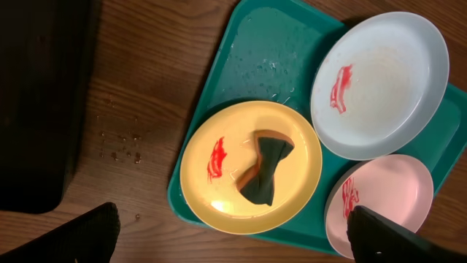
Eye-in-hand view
### What's the camera's distance to the turquoise tray at (281, 36)?
A) 129.4 cm
B) 13.2 cm
C) 28.3 cm
D) 60.5 cm
C)

### Forward distance along the gripper's pointing direction, fingertips to the yellow-green plate at (217, 204)?
A) 8.6 cm
B) 17.8 cm
C) 4.2 cm
D) 36.9 cm
B)

### Is the turquoise tray at (281, 36) on the gripper's right or left side?
A) left
B) right
B)

### How far left or right should I steer the arm to line up with the yellow-green plate at (217, 204)?
A) left 2.2 cm
B) right 2.2 cm
A)

